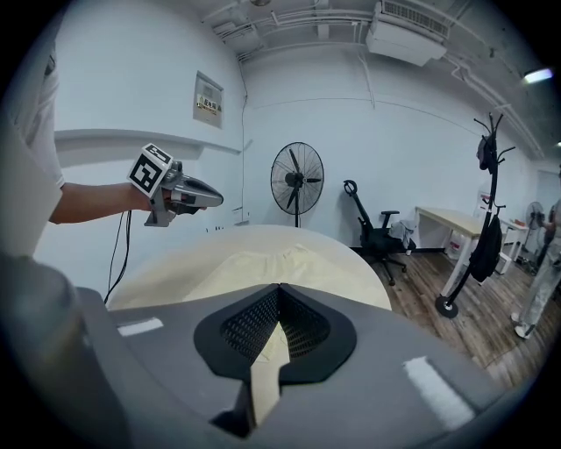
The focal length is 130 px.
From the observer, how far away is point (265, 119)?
5.093ft

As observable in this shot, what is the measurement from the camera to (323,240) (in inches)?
25.70

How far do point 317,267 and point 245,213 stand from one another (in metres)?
1.619

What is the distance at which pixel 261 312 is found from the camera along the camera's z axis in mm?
83

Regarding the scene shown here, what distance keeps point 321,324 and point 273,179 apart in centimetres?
119.0

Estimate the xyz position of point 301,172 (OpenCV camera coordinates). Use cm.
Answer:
(21.2, -51.0, 136.9)

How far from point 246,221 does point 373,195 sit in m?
1.821

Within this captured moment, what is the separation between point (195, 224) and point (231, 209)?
1.762 feet

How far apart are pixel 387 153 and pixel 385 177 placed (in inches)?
12.70

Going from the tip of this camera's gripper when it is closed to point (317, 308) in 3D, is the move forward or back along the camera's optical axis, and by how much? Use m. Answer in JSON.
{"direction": "back", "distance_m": 0.038}

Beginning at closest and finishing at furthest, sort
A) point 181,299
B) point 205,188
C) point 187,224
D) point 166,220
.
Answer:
point 166,220 < point 205,188 < point 181,299 < point 187,224

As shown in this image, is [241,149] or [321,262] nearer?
[321,262]

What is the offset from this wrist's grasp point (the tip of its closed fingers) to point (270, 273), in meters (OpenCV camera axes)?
(-0.030, 0.127, 0.321)

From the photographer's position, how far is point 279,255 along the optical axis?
53.1 cm

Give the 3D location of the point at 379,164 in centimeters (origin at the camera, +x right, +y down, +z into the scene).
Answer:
(125.6, -70.4, 138.6)

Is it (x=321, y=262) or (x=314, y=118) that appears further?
(x=314, y=118)

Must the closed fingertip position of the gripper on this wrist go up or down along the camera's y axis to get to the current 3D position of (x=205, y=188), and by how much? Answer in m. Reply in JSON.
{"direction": "up", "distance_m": 0.124}

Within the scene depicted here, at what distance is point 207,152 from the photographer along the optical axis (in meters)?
1.194

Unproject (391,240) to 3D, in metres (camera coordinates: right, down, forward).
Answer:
(1.131, 0.216, 1.124)

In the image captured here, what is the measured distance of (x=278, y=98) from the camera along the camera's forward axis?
142.8 centimetres

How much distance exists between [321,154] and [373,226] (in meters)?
1.208

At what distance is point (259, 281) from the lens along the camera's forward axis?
389 millimetres

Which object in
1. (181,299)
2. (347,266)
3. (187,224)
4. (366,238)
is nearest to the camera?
(181,299)

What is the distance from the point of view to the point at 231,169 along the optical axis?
1.563 metres

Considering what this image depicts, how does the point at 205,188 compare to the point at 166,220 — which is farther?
the point at 205,188

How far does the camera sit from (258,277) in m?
0.408

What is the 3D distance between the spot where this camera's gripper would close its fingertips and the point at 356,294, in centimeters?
34.5
